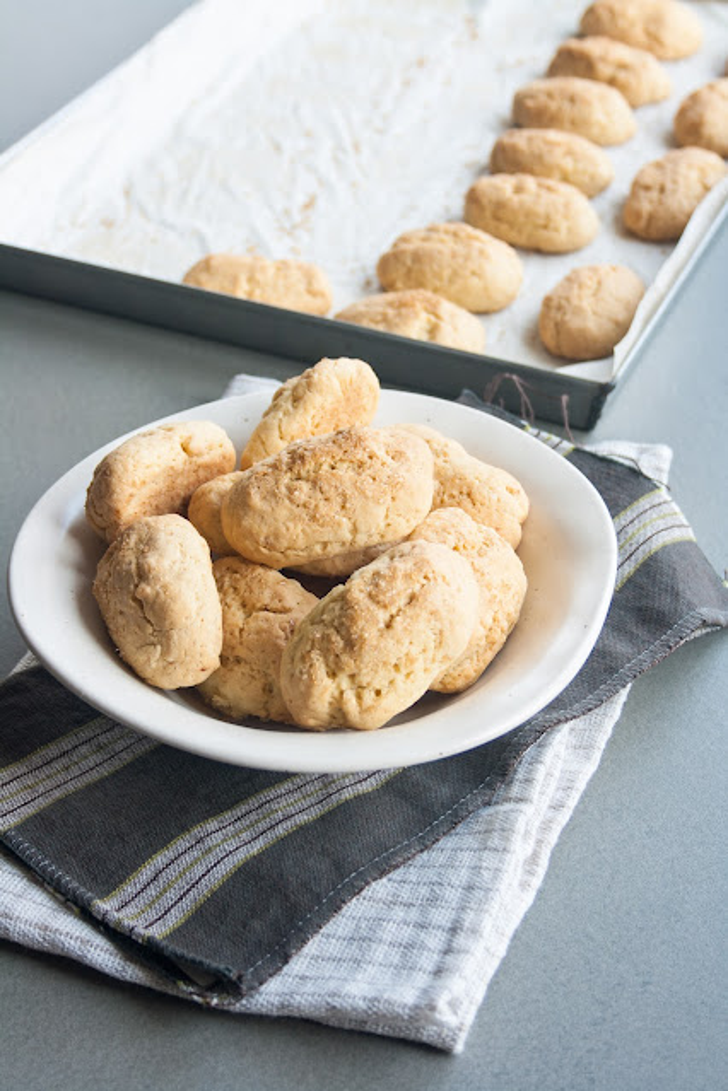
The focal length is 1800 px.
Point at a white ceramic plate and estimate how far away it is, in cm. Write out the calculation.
Location: (434, 719)
Opposite edges: (24, 632), (609, 591)
Span in the image = sqrt((609 - 24)^2 + (632 - 591)^2) = 586 px
Physical span ≈ 21.2 cm
Distance from the camera = focal length * physical span / span in the image = 1800 * 21.2 / 586 = 65.1 cm
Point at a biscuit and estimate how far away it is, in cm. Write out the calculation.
Location: (328, 497)
Opposite edges: (223, 530), (431, 466)
Span in the image = sqrt((431 - 223)^2 + (530 - 466)^2) = 218 px
Physical span ≈ 7.8 cm
Distance from the camera = focal length * physical span / span in the image = 1800 * 7.8 / 218 = 64.4 cm
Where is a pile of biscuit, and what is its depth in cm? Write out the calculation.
Location: (315, 530)
Opposite edges: (106, 550), (520, 567)
Span in the image = sqrt((520 - 106)^2 + (567 - 550)^2) = 414 px
Physical span ≈ 14.8 cm
Distance from the camera = focal length * physical span / span in the image = 1800 * 14.8 / 414 = 64.3 cm
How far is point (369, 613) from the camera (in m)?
0.606
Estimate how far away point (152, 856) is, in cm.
64.6
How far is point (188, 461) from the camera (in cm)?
69.0
